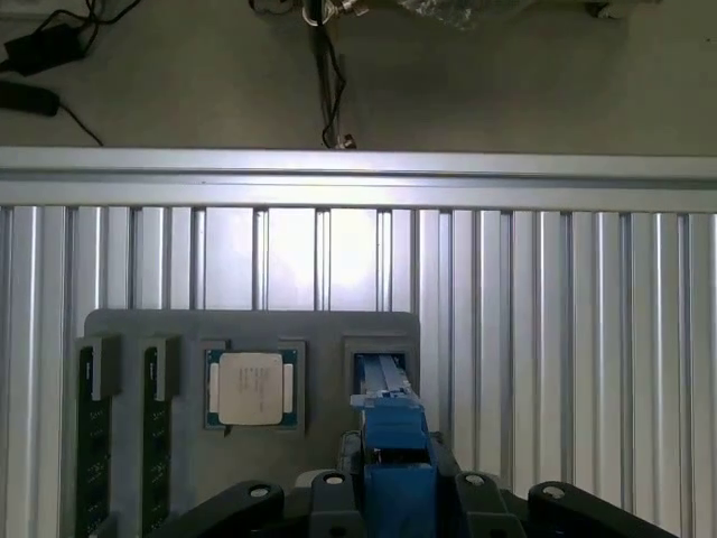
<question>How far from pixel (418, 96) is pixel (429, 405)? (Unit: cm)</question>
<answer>Approximately 102 cm.</answer>
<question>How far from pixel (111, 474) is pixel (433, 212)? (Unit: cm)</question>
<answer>Approximately 25 cm.</answer>
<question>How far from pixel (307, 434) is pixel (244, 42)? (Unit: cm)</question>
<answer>Approximately 114 cm.</answer>
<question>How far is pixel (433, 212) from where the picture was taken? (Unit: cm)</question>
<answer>It's about 29 cm away.</answer>
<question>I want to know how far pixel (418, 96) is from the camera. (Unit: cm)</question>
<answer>Maybe 113 cm.</answer>
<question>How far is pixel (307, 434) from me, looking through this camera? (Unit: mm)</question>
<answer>Close to 267 mm.</answer>
